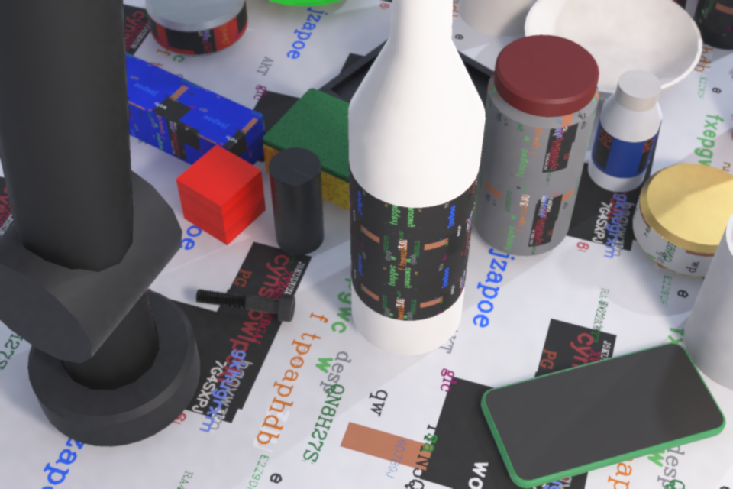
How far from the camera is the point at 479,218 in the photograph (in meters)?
0.748

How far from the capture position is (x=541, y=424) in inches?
25.88

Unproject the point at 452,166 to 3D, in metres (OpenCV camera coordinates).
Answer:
(0.047, -0.042, 0.565)

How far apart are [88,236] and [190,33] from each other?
383 millimetres

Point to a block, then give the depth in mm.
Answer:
(221,194), 733 mm

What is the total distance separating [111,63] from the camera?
0.443 meters

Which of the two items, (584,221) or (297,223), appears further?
(584,221)

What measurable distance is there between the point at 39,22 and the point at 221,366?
33.8 centimetres

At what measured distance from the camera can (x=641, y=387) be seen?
0.674 m

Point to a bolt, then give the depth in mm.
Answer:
(250, 302), 710 mm

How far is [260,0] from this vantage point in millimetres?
940

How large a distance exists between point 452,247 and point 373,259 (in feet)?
0.159

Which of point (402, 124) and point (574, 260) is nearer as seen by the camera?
point (402, 124)

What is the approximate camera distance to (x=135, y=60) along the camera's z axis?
827 millimetres

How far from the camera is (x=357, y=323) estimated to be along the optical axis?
27.84 inches

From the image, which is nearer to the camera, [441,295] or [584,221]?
[441,295]

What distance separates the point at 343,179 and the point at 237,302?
12.0cm

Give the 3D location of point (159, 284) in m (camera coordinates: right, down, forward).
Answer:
(-0.146, 0.028, 0.737)

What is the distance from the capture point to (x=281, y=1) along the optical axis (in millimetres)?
910
